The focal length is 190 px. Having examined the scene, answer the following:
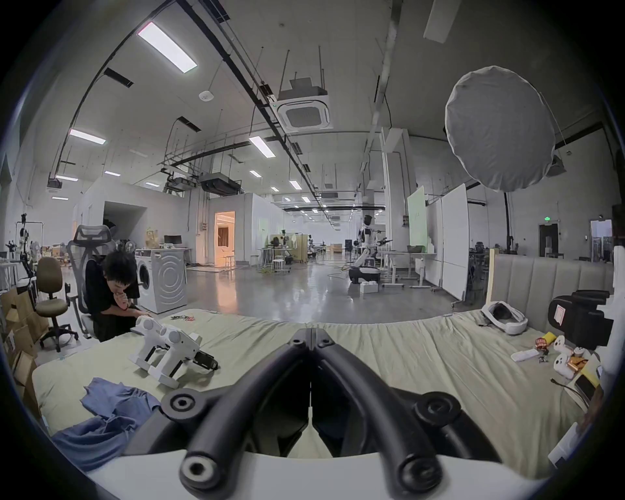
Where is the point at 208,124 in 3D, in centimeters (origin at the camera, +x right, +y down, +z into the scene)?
(-323.8, -395.2, 431.0)

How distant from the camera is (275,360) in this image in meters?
0.07

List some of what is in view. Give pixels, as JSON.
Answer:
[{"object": "seated person", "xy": [111, 297]}]

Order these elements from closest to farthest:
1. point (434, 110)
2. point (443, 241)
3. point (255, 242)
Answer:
point (443, 241) < point (434, 110) < point (255, 242)

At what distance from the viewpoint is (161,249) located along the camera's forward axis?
1819 mm

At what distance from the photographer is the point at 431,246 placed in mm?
3184

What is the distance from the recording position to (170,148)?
464.2cm

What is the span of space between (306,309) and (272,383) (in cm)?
259.2

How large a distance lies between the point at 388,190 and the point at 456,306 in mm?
4530

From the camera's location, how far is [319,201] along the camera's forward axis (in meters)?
7.22

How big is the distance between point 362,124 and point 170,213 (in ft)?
24.52

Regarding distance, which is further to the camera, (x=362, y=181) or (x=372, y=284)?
(x=362, y=181)

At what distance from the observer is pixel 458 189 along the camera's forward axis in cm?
213.3

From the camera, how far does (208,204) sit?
6890 mm

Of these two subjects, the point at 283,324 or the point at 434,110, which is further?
the point at 434,110

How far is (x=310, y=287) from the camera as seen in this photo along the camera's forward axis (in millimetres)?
3832

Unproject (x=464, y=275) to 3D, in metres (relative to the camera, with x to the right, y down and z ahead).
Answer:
(2.198, 0.360, 2.073)

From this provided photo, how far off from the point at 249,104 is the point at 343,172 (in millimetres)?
4725
